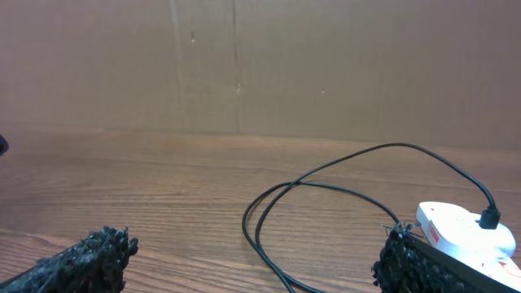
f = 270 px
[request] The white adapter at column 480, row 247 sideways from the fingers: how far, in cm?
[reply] Right: 21.7 centimeters
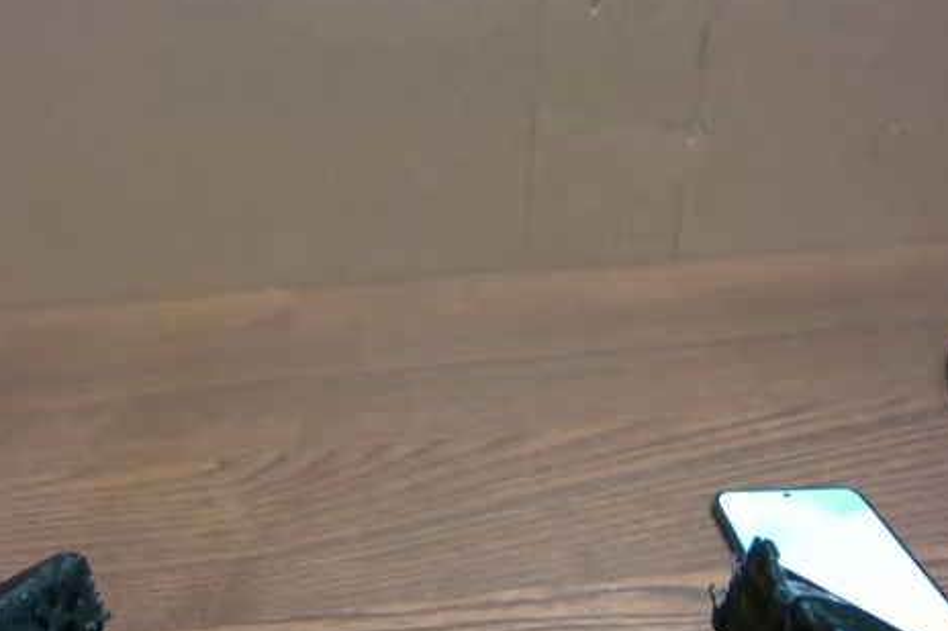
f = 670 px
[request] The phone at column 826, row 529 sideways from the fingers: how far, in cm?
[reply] Right: 19.5 centimeters
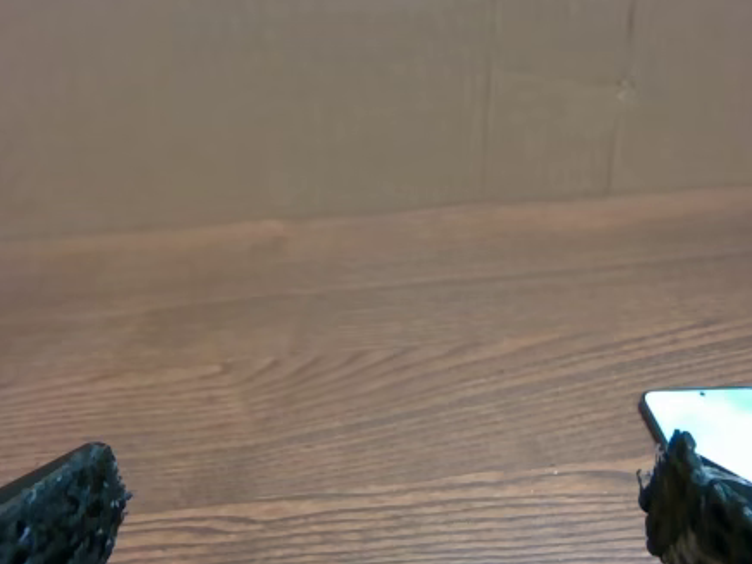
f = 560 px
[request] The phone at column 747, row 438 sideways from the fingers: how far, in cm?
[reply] Right: 19.5 centimeters
